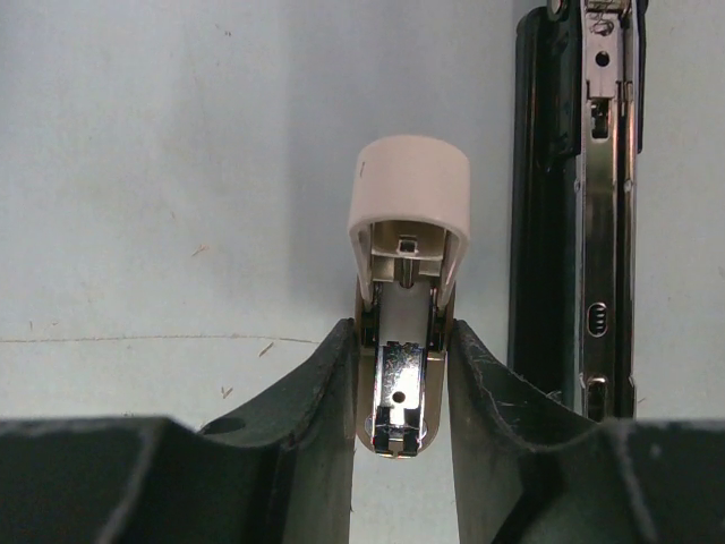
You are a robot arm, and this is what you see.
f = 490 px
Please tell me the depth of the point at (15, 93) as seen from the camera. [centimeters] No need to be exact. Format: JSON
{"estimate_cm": 15}

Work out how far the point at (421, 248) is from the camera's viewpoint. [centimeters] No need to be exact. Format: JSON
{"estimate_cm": 12}

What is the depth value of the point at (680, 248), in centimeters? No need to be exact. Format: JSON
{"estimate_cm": 15}

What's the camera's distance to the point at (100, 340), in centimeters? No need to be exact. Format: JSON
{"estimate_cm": 16}

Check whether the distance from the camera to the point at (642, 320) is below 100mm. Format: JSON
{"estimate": false}

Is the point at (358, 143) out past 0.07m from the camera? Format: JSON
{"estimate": true}

